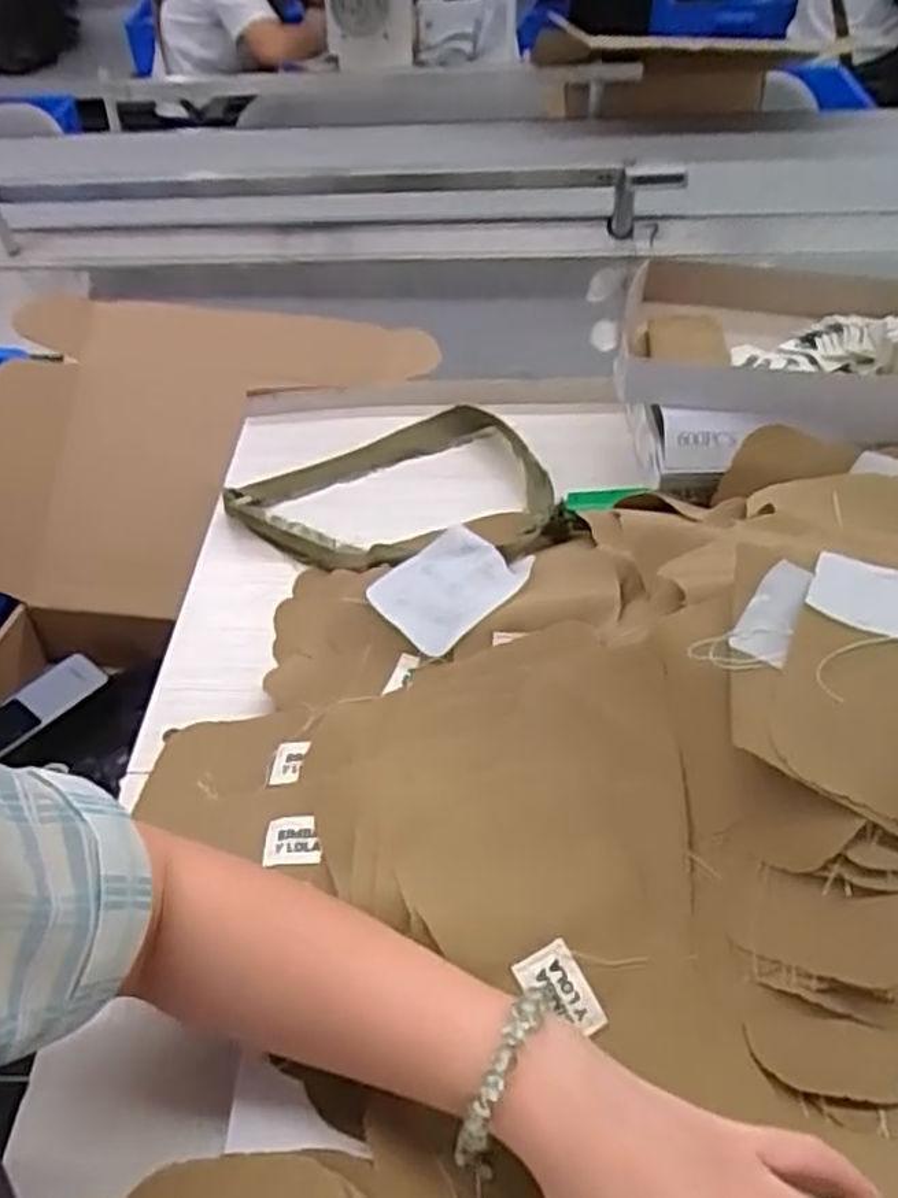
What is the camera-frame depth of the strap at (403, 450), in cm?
69.0
